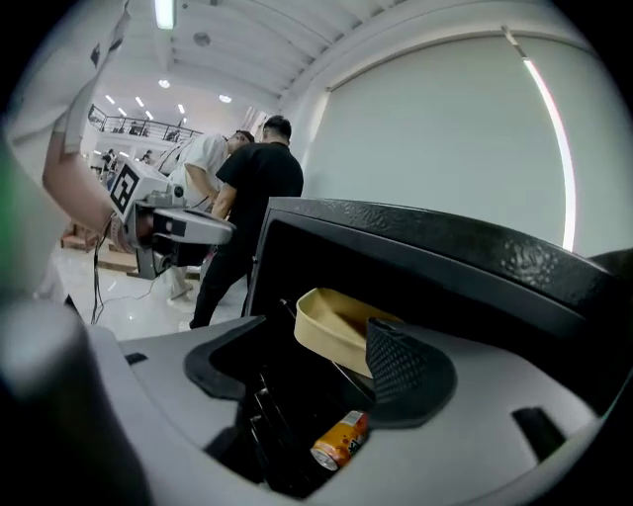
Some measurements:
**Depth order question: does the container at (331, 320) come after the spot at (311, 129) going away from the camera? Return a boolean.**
False

